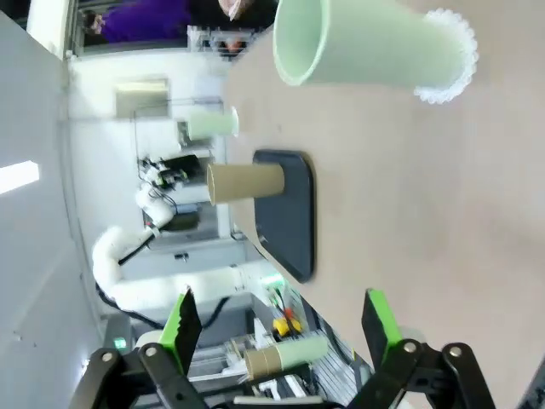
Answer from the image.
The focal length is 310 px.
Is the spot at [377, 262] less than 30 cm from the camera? no
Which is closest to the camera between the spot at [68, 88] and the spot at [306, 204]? the spot at [306, 204]
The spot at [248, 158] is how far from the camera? about 90.9 cm
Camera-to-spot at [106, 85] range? about 371.9 cm
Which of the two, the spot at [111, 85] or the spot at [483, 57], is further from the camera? the spot at [111, 85]
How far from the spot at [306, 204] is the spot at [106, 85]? about 443.2 cm
